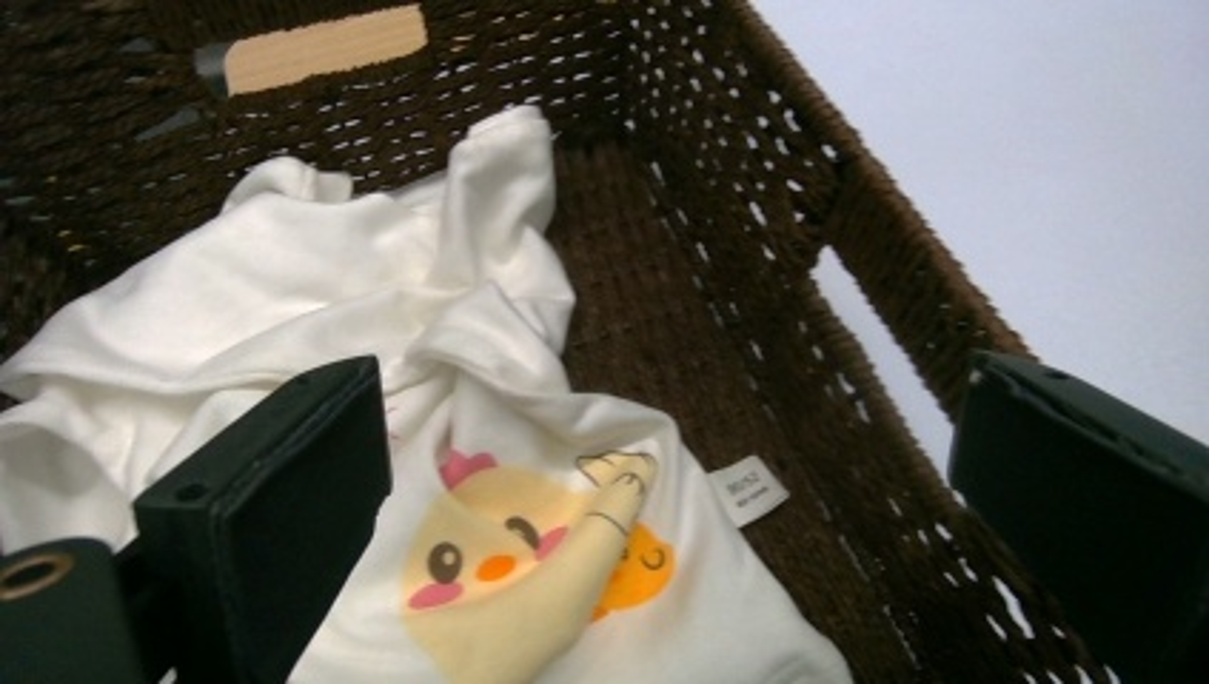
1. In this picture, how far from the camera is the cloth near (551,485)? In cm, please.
about 20.8 centimeters
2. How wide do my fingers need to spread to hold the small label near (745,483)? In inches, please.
about 0.8 inches
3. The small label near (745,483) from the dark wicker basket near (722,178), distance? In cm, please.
about 11.1 centimeters
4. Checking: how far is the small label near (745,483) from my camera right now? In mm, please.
about 224 millimeters
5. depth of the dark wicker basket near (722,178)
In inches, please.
about 8.8 inches
